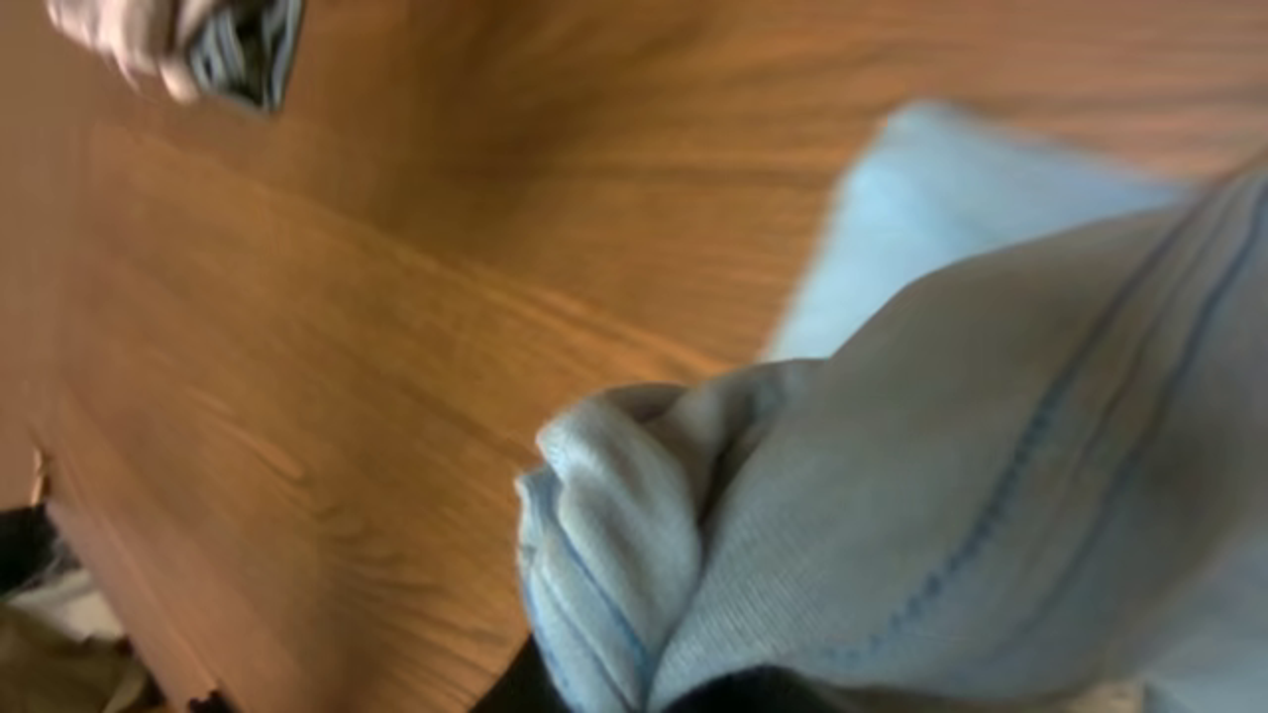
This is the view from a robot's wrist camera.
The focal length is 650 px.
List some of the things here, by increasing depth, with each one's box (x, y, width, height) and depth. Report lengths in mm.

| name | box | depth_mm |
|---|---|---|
| light blue fabric | [767, 101, 420, 259] | 201 |
| dark patterned cloth | [186, 0, 117, 113] | 397 |

